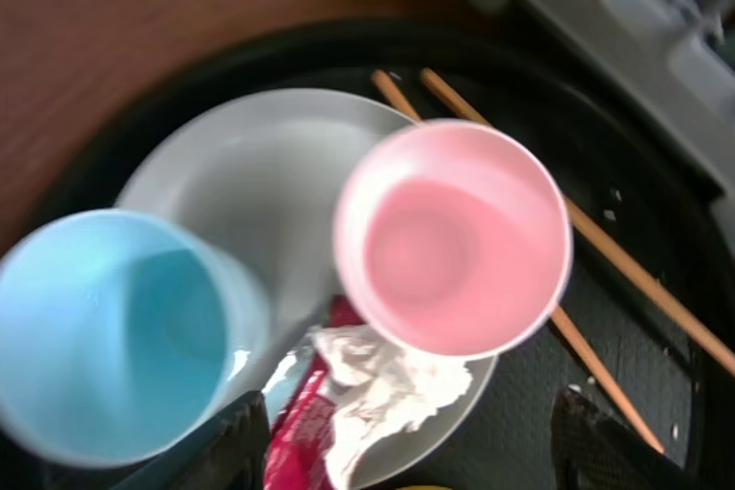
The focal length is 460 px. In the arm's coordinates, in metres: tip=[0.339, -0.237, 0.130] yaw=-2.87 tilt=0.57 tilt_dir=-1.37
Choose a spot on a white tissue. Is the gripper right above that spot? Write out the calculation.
White tissue: pixel (403, 382)
Where the gripper would land: (399, 352)
Gap right in the picture ≈ 0.002 m
Gap up in the picture ≈ -0.014 m
Picture right, in the arm's axes = (cos(yaw), sin(yaw)) = (cos(-2.87), sin(-2.87)) = (-0.963, -0.268)
Picture up, in the arm's axes = (-sin(yaw), cos(yaw)) = (0.268, -0.963)
Move = gap right × picture right + gap up × picture up = 0.002 × (-0.963, -0.268) + (-0.014) × (0.268, -0.963) = (-0.006, 0.013) m
Target = tip + move = (0.339, -0.237) + (-0.006, 0.013) = (0.333, -0.224) m
Length of the move = √((-0.006)² + 0.013²) = 0.014 m
Lined up (within 0.02 m)? 0.014 < 0.02, so yes
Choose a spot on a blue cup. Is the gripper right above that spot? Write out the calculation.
Blue cup: pixel (121, 335)
Where the gripper would land: (399, 352)
Gap right in the picture ≈ -0.114 m
Gap up in the picture ≈ 0.009 m
Picture right, in the arm's axes = (cos(yaw), sin(yaw)) = (cos(-2.87), sin(-2.87)) = (-0.963, -0.268)
Picture up, in the arm's axes = (-sin(yaw), cos(yaw)) = (0.268, -0.963)
Move = gap right × picture right + gap up × picture up = -0.114 × (-0.963, -0.268) + 0.009 × (0.268, -0.963) = (0.112, 0.022) m
Target = tip + move = (0.339, -0.237) + (0.112, 0.022) = (0.451, -0.215) m
Length of the move = √(0.112² + 0.022²) = 0.114 m
Lined up (within 0.02 m)? 0.114 ≥ 0.02, so no
